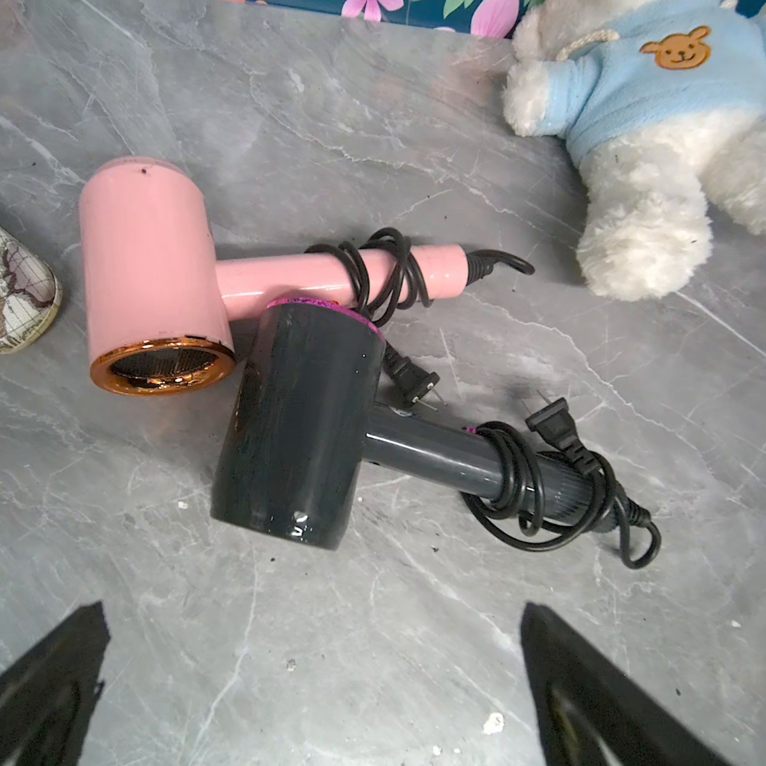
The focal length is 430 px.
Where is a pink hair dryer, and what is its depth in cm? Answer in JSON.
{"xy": [165, 299], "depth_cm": 21.4}
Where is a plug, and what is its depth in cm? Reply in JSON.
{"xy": [415, 381], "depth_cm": 27.7}
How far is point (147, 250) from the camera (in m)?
0.219
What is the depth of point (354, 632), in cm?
24.4
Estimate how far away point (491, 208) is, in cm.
34.7
